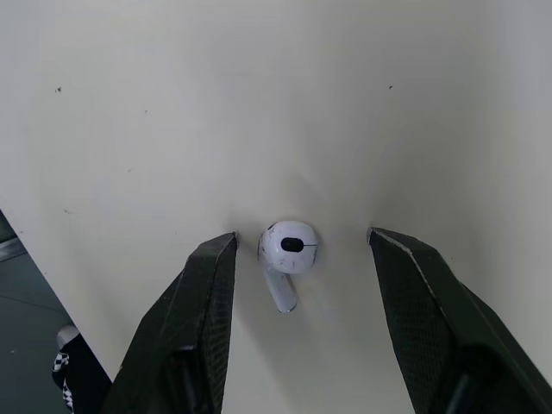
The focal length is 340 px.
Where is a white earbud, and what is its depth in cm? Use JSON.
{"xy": [288, 245], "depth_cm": 9.9}
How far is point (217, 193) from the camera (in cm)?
10.3
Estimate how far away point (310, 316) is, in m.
0.112
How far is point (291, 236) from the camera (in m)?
0.100
